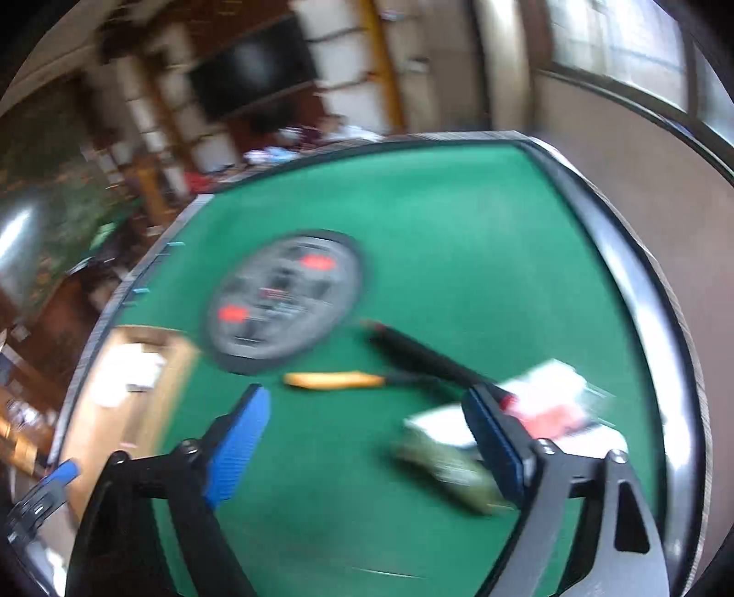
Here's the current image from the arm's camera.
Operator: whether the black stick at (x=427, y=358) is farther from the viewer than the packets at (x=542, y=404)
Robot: yes
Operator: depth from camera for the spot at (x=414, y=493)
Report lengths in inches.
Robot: The camera is 6.2 inches from the spot at (x=414, y=493).
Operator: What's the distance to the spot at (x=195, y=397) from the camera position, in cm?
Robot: About 24.9 centimetres from the camera.
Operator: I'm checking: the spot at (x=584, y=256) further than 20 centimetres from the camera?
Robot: yes
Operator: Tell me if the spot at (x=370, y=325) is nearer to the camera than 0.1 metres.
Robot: no
